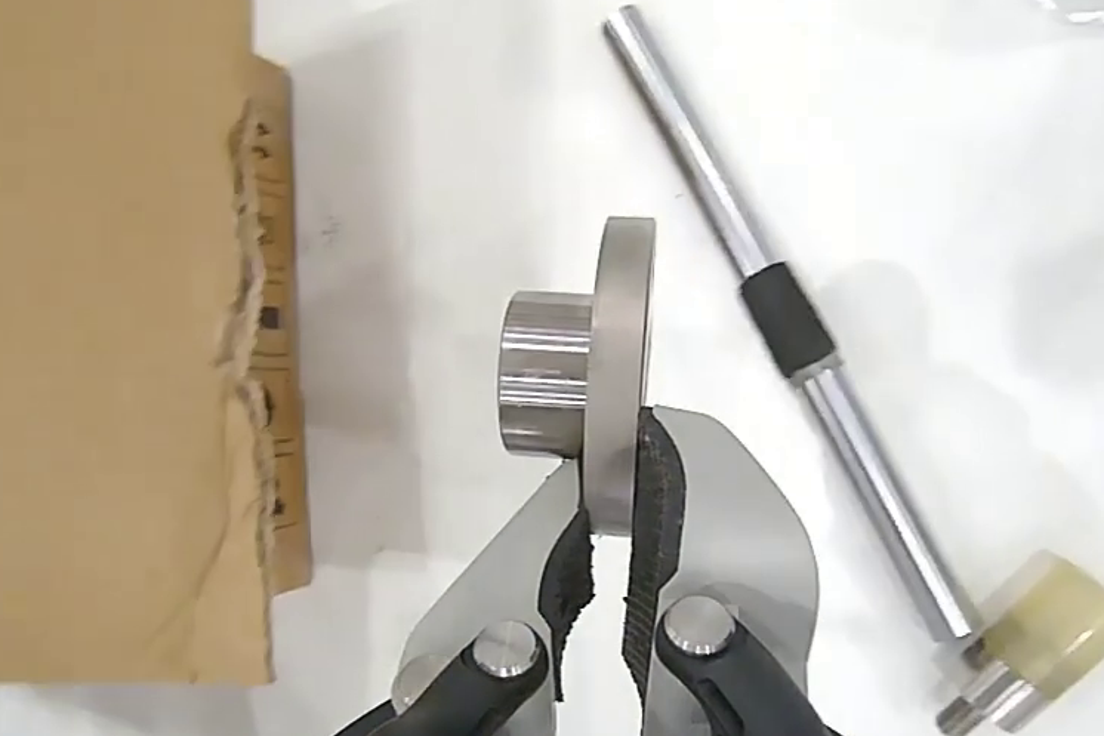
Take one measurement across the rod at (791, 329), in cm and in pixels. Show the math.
Real span ~ 23.5 cm
Opposite edges: (614, 14), (966, 638)
Apparent span = sqrt((966 - 614)**2 + (638 - 14)**2) = 716 px
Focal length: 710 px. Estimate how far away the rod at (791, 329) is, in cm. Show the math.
Distance = focal length * real span / apparent span = 710 * 23.5 / 716 = 23.3 cm
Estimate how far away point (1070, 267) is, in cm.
19.7
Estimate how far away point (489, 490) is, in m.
0.29
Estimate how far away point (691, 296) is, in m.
0.25
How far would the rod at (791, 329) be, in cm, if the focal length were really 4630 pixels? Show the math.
Distance = focal length * real span / apparent span = 4630 * 23.5 / 716 = 152.0 cm
